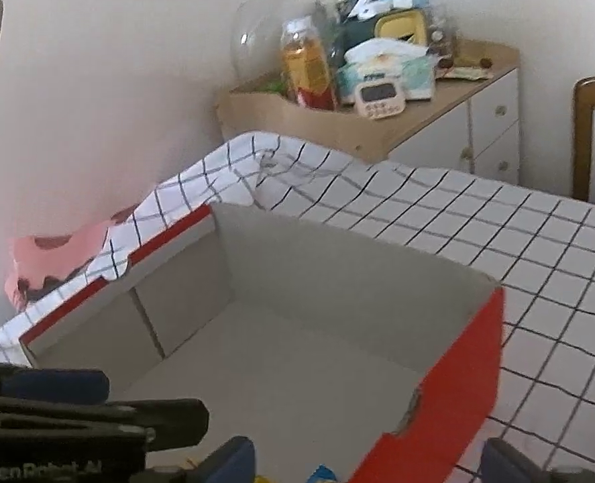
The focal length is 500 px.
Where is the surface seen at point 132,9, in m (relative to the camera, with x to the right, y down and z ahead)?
(-0.273, -0.379, 0.716)

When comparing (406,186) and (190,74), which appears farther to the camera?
(190,74)

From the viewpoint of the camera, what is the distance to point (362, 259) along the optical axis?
35.2 centimetres

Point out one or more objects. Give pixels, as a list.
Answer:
- low cabinet [382, 127]

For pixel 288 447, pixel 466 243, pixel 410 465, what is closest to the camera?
pixel 410 465

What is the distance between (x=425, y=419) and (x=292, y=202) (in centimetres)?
43.0

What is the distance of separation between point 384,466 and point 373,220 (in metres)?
0.390

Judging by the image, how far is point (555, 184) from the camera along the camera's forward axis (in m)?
1.128

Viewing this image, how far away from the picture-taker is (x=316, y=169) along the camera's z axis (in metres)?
0.724

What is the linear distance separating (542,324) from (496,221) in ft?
0.554

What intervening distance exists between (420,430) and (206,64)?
0.777 m

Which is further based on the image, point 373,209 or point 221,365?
point 373,209

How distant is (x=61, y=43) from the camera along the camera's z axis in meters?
0.646

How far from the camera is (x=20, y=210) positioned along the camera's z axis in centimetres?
65.5

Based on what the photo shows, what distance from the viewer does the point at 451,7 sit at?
108.4 centimetres

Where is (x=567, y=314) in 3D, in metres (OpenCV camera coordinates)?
(0.229, 0.057, 0.378)

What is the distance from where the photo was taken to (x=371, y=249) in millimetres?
342

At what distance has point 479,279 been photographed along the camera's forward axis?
0.924ft
